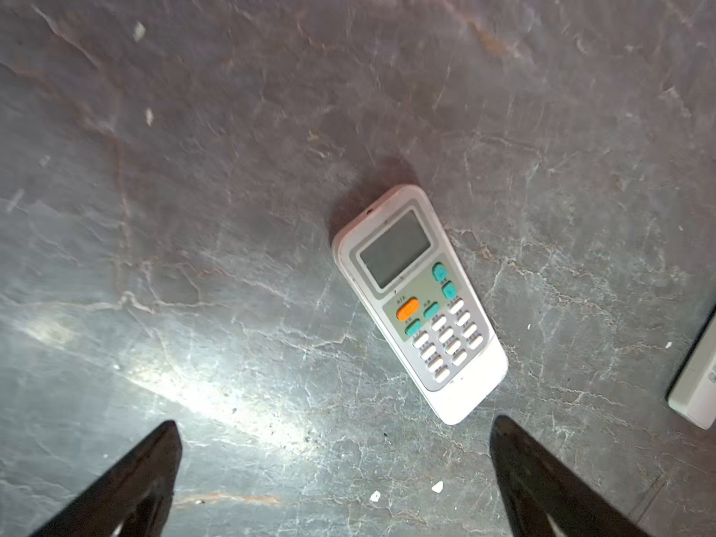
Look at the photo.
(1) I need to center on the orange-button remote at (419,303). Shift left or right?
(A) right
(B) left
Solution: A
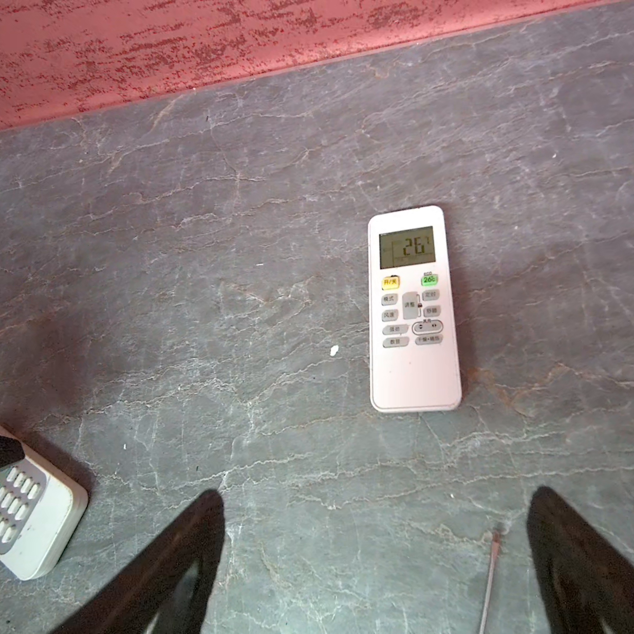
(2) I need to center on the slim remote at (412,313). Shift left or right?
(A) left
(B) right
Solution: B
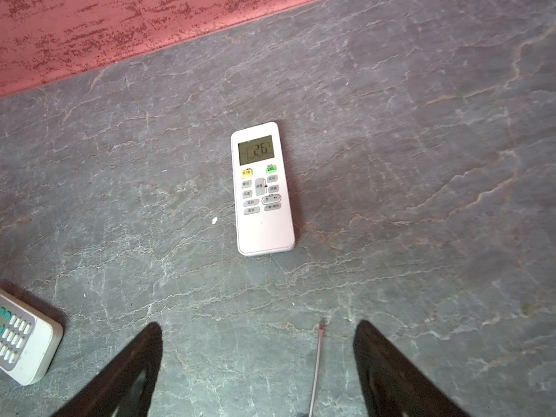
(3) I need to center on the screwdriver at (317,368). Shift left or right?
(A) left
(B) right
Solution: B
